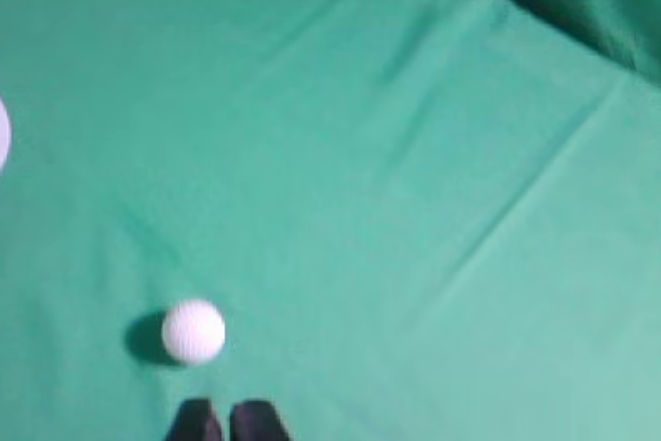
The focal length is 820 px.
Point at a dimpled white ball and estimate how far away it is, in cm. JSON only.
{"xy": [193, 327], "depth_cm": 51.9}
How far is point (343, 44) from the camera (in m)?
0.69
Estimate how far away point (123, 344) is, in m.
0.56
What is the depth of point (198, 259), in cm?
58.7
